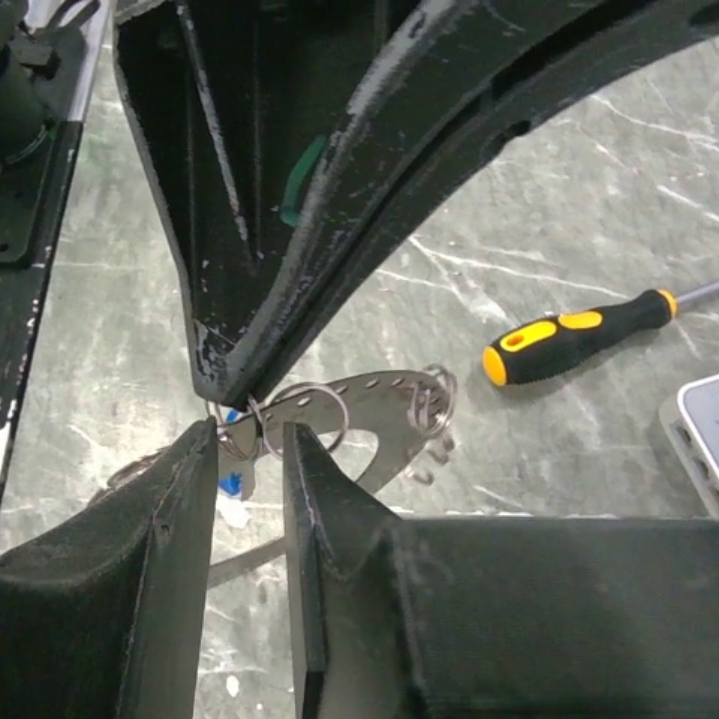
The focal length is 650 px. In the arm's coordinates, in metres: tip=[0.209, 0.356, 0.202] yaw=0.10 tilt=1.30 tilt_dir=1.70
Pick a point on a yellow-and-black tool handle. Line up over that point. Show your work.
Yellow-and-black tool handle: pixel (547, 345)
Where the gripper would land: (257, 454)
Gap right in the image: about 0.124 m
Gap up in the image: about 0.092 m
Image right, in the arm's axes = (cos(yaw), sin(yaw)) = (cos(0.10), sin(0.10)) = (0.995, 0.100)
Image up, in the arm's axes = (-sin(yaw), cos(yaw)) = (-0.100, 0.995)
Move = gap right * image right + gap up * image up = 0.124 * (0.995, 0.100) + 0.092 * (-0.100, 0.995) = (0.114, 0.104) m
Goal = tip + move = (0.209, 0.356) + (0.114, 0.104) = (0.323, 0.460) m
Length of the move = sqrt(0.114^2 + 0.104^2) = 0.154 m
Lined up before moving (within 0.02 m)? 0.154 >= 0.02, so no
